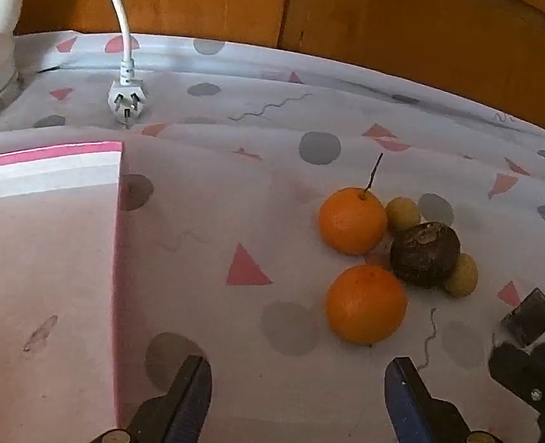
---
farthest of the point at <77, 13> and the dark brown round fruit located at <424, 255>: The point at <77, 13>
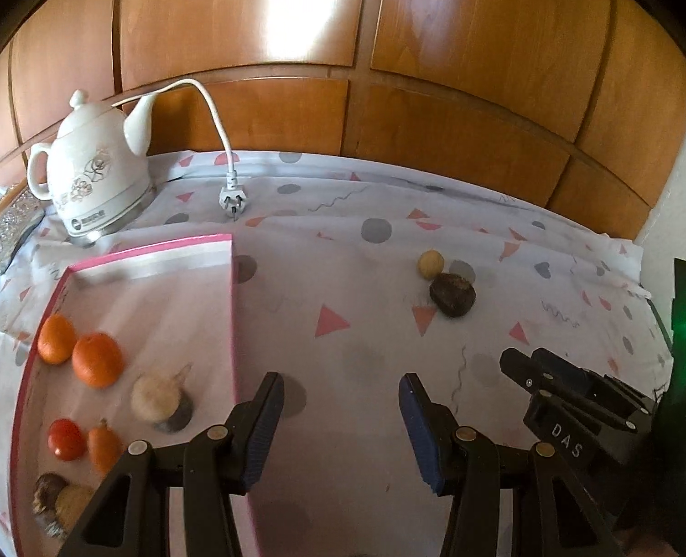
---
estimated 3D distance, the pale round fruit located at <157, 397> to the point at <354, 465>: 118 millimetres
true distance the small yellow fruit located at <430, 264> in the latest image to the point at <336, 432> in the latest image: 171 millimetres
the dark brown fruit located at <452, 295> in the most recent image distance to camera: 223 millimetres
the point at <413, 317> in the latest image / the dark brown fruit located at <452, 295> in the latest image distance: 40 millimetres
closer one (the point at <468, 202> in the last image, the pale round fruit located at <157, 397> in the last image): The pale round fruit located at <157, 397> in the last image
